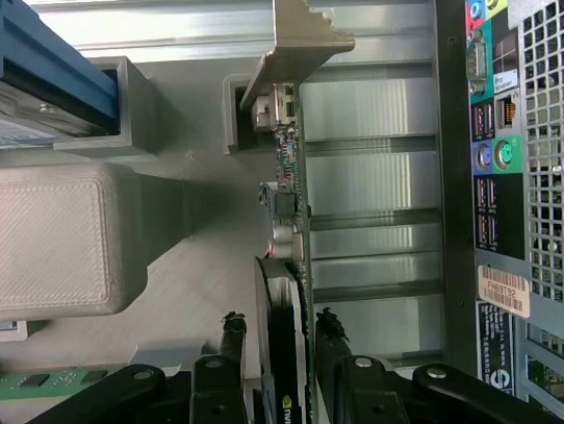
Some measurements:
**Question:** Check whether pixel [45, 231] lies at a greater depth than the small green logo at [287, 404].
**Answer:** nope

**Question:** Depth of the barcode sticker at [505, 289] from the viewer (millimeters)? Use a full sentence.
**Answer:** Along the camera's viewing axis, the barcode sticker at [505, 289] is 188 millimeters out.

**Question:** Is the gpu at [283, 368] located more distant from the camera compared to pixel [14, 198]?
**Answer:** yep

**Question:** Would you say the computer case at [556, 159] lies more than 100 millimeters from where the camera is?
**Answer:** yep

**Question:** Checking: how far is pixel [154, 299] from my camera right now (millimeters)? Use a full sentence.
**Answer:** In this image, the depth of pixel [154, 299] is roughly 212 millimeters.

**Question:** Where along the depth axis is pixel [426, 101], counting from the camera (millimeters)? Use a full sentence.
**Answer:** The distance between the lens and pixel [426, 101] is 222 millimeters.

**Question:** Is pixel [29, 316] farther from the camera than pixel [93, 5]?
**Answer:** nope

**Question:** depth from camera for pixel [356, 407]
Report lengths in millimeters. Use a full sentence.
**Answer:** The range from the camera to pixel [356, 407] is 84 millimeters.

